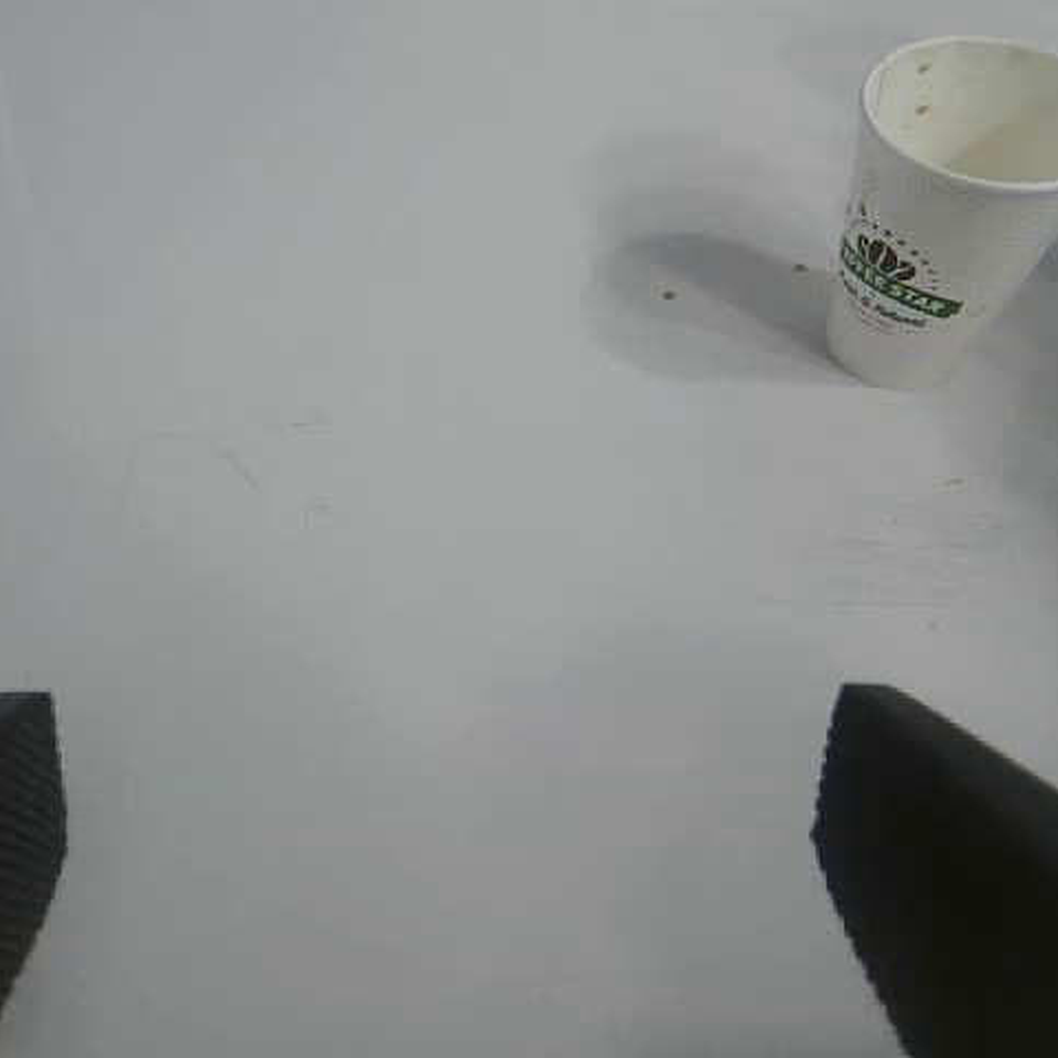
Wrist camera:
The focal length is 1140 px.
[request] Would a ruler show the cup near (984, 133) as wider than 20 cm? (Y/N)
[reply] N.
